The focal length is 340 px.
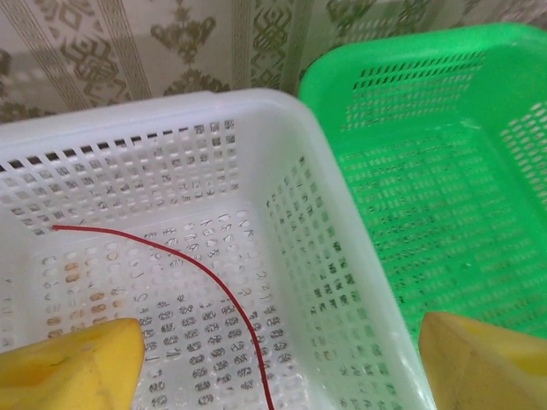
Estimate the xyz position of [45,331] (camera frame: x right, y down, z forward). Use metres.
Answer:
(-0.169, 0.094, 0.252)

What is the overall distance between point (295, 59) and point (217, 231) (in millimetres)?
176

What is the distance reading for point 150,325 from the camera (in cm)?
26.2

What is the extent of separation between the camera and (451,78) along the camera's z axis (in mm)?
324

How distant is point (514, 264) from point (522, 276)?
0.01 metres

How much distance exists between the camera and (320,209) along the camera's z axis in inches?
8.61

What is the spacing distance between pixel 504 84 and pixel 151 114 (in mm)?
325

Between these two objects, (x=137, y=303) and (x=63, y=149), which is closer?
(x=63, y=149)

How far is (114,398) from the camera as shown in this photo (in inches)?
3.16

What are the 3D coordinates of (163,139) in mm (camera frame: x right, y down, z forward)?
(-75, -44, 234)

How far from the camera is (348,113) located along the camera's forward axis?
0.32 metres

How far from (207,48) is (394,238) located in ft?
0.76

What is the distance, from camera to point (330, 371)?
23.8 centimetres

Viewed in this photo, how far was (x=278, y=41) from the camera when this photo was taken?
11.69 inches

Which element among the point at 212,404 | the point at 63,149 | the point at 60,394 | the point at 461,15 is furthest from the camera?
the point at 461,15

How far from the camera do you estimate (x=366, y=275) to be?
0.635ft

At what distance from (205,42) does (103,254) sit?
0.19 metres

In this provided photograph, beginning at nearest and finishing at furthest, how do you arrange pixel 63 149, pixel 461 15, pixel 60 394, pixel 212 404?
pixel 60 394
pixel 63 149
pixel 212 404
pixel 461 15

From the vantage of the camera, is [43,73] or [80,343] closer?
[80,343]

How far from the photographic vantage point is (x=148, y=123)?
0.719 feet

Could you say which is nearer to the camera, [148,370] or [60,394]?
[60,394]

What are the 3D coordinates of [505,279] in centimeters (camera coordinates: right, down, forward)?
(21.3, 6.9, 31.0)

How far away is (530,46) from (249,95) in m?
0.26
